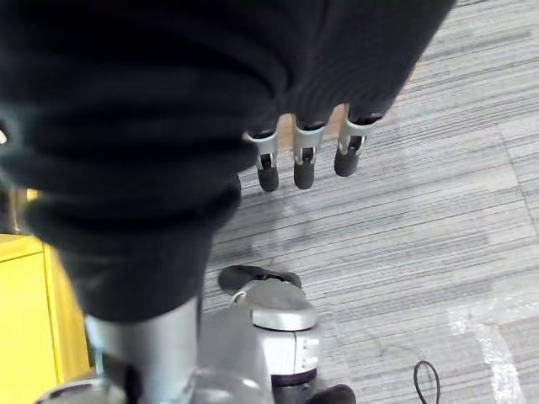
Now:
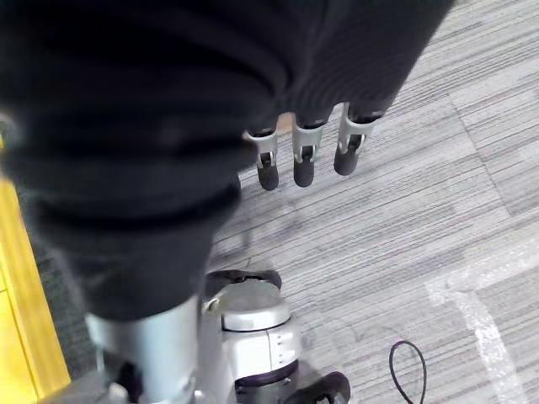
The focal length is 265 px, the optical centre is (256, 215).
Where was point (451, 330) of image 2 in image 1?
[468, 361]
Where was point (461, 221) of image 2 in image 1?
[494, 253]
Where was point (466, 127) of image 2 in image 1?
[512, 159]
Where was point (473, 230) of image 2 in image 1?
[505, 263]
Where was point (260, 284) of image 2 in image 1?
[285, 285]
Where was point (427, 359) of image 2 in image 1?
[441, 386]
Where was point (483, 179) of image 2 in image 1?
[522, 213]
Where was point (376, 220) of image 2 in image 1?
[406, 238]
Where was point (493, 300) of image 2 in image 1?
[516, 337]
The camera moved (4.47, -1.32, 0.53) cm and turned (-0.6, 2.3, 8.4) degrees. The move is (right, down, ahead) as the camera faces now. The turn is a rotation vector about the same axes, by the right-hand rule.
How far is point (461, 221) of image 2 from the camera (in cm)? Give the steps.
Same point in image 1: (494, 253)
Lens distortion: small
Without the rotation = (494, 253) rotated by (0.6, -2.3, -8.4) degrees = (478, 216)
Shift in x = 478 - 461 = 17 px
Pixels from centre = 478 - 256 = 222 px
Depth = (focal length × move right - pixels from centre × move ahead) / shift = (265 × 4.47 - 222 × 0.53) / 17 = (1184.55 - 117.66) / 17 = 1066.89 / 17 = 62.8 cm
